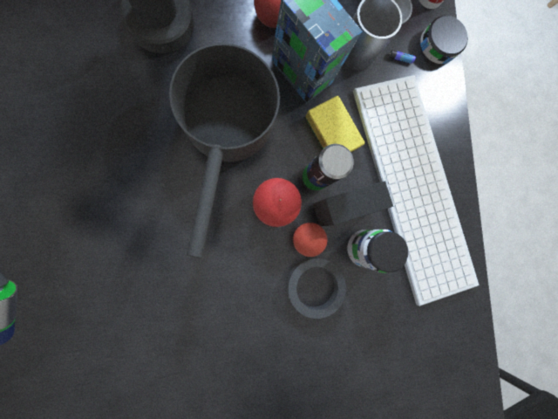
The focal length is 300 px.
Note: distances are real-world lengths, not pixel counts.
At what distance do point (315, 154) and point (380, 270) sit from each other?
0.245m

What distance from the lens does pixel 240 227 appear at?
0.545 m

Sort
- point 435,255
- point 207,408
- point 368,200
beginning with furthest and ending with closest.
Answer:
point 435,255 > point 207,408 > point 368,200

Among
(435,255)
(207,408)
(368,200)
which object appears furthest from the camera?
(435,255)

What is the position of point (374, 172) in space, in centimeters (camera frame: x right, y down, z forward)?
(18.7, -7.3, 58.3)

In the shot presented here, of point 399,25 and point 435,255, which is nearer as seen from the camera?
point 399,25

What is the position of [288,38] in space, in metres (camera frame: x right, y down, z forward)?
(0.015, -0.273, 0.476)

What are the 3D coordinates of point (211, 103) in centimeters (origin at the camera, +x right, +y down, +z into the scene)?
(-12.6, -19.7, 55.2)

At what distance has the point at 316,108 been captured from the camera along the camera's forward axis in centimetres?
54.6

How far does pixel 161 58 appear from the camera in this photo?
55.1cm

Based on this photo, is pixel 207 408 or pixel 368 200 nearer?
pixel 368 200

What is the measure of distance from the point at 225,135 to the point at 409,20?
1.489ft

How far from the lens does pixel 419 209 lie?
1.871 feet

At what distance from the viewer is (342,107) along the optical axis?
0.552m

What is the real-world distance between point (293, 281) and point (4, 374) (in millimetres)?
495

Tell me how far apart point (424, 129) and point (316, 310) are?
404 mm

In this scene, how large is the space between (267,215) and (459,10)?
156.6 centimetres

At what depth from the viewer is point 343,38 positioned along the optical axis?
1.400 ft

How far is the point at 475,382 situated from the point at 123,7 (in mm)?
947

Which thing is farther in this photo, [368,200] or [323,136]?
[323,136]

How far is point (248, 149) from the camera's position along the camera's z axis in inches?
19.45

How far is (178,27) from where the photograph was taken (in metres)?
0.523

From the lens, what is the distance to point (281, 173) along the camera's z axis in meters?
0.561
